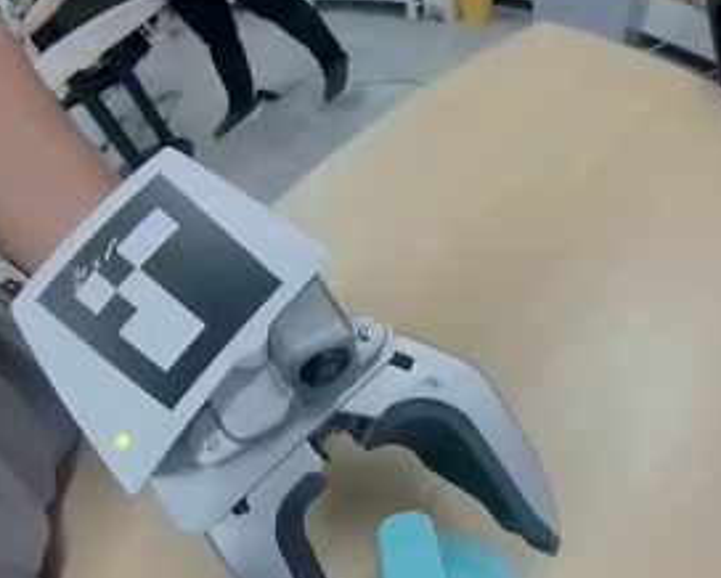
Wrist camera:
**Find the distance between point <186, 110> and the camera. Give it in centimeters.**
257.6 centimeters

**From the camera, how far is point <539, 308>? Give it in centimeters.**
31.5 centimeters

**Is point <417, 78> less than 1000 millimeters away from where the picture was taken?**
No

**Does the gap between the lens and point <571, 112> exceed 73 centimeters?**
No

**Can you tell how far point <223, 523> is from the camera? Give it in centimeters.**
12.6 centimeters

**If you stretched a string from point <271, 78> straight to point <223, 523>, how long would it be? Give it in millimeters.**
2772 millimeters

